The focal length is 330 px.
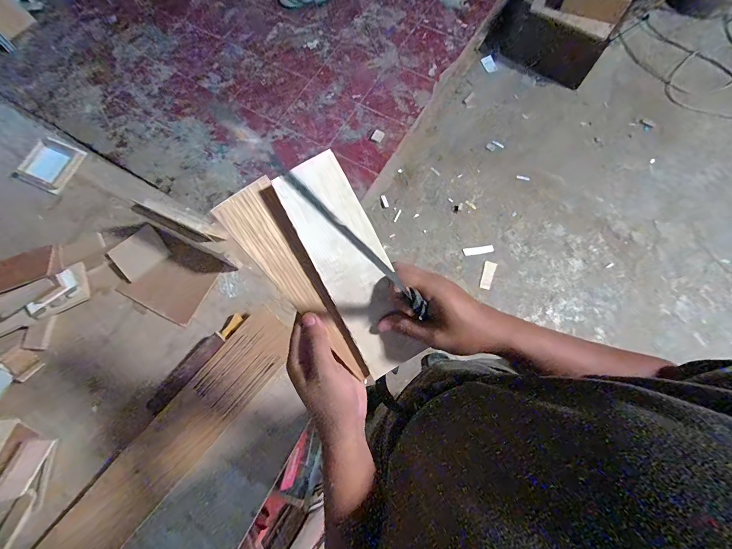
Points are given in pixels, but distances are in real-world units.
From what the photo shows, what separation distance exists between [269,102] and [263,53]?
13.73 inches

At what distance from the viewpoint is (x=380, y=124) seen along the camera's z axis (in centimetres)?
163.2

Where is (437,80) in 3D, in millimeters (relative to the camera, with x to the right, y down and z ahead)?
(375, -1016, 1733)

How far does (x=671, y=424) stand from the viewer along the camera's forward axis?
0.295 m

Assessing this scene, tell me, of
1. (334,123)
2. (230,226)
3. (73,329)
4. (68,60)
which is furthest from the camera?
(68,60)

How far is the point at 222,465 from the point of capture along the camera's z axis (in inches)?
28.80

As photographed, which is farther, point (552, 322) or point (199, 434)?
point (552, 322)

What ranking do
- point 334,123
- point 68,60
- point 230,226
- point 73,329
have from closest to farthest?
1. point 230,226
2. point 73,329
3. point 334,123
4. point 68,60

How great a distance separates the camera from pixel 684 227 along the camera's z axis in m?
1.527

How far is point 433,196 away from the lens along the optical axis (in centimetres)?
164.2

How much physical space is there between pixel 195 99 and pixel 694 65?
261.4cm

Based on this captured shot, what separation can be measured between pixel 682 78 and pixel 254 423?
8.311 ft

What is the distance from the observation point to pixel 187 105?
174.9cm

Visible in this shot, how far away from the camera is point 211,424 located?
731 millimetres

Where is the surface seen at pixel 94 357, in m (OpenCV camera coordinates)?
(-0.647, 0.197, 0.789)

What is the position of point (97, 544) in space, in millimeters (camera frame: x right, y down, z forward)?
(-550, 553, 678)

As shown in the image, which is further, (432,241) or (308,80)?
(308,80)

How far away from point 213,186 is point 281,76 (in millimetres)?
702

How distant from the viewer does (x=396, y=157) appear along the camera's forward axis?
162.2cm

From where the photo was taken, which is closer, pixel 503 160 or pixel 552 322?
pixel 552 322

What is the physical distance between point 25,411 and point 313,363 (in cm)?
86.6

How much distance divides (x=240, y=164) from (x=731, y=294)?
7.543 ft

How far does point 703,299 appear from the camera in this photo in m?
1.437
